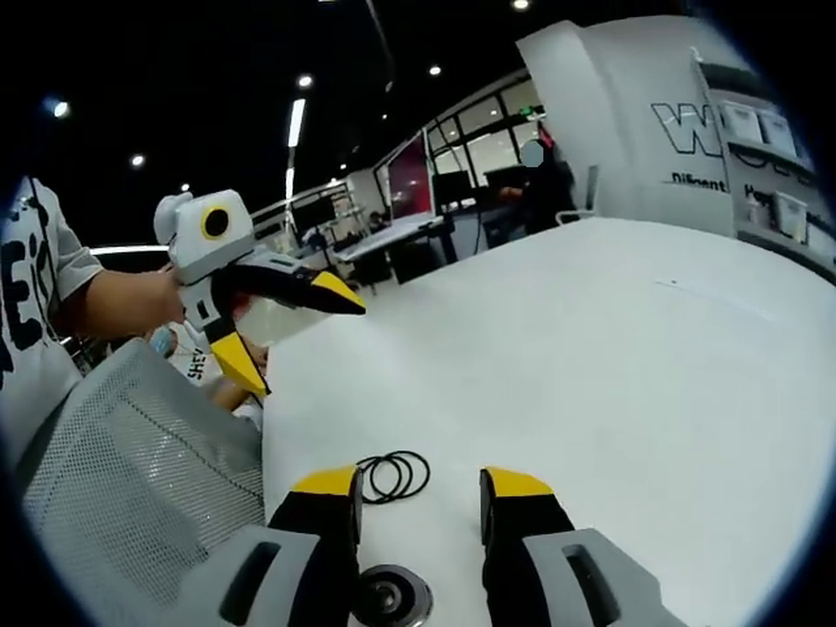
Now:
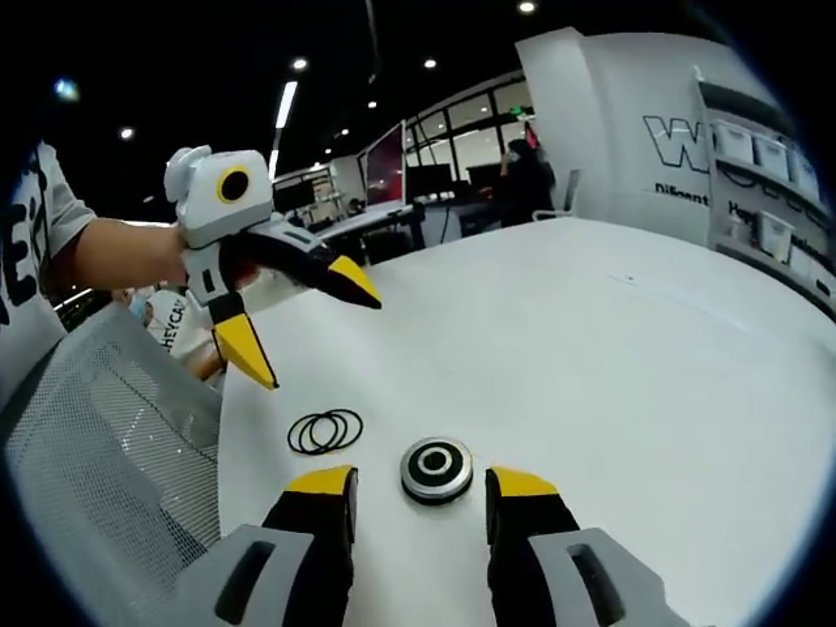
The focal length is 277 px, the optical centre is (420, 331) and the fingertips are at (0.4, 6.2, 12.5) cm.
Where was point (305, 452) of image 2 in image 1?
[367, 501]
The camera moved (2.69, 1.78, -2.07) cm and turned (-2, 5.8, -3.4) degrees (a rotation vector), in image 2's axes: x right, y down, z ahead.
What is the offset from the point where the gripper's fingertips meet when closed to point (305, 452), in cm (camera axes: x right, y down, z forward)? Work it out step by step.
In image 1: (367, 501)
Lens distortion: too large to triangulate
Depth ≈ 18.1 cm
Right of the camera ≈ -8.7 cm
Down from the camera ≈ 9.0 cm
From the fingertips = (right, down, depth) - fingertips = (-8.7, 9.0, 18.1) - (0.4, 6.2, 12.5) = (-9.1, 2.8, 5.6) cm
If I closed now, would that point be between the fingertips? no
